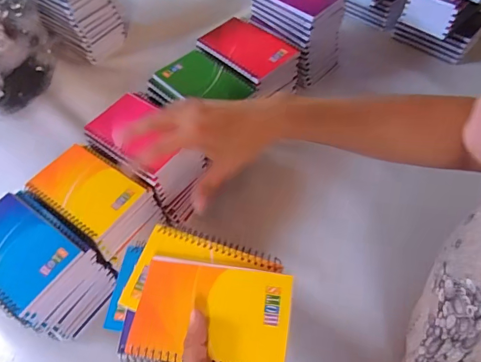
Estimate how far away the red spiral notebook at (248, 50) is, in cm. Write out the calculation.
Endpoints: (197, 40), (298, 53)
Actual span: about 14.9 cm
Span in pixels = sqrt((298 - 197)^2 + (53 - 40)^2) = 102 px
Focal length: about 390 px
Depth = focal length * actual span / span in pixels = 390 * 14.9 / 102 = 57.0 cm
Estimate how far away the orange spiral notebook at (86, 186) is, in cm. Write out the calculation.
Endpoints: (51, 161), (122, 216)
Actual span: about 10.8 cm
Span in pixels = sqrt((122 - 51)^2 + (216 - 161)^2) = 90 px
Depth = focal length * actual span / span in pixels = 390 * 10.8 / 90 = 46.8 cm
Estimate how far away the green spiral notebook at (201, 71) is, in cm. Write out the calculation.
Endpoints: (152, 85), (251, 83)
Actual span: about 13.7 cm
Span in pixels = sqrt((251 - 152)^2 + (85 - 83)^2) = 99 px
Depth = focal length * actual span / span in pixels = 390 * 13.7 / 99 = 54.0 cm
